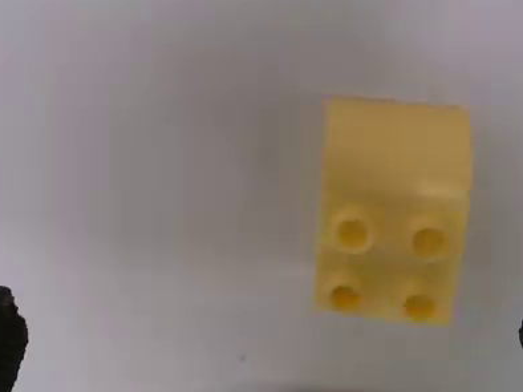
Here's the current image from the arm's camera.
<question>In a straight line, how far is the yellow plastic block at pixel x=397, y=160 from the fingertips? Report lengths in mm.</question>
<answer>39 mm</answer>
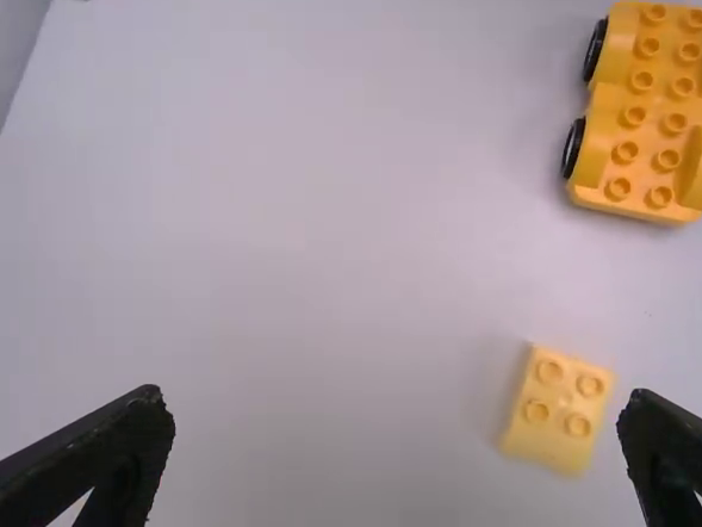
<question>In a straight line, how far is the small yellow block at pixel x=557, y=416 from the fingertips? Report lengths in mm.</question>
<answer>112 mm</answer>
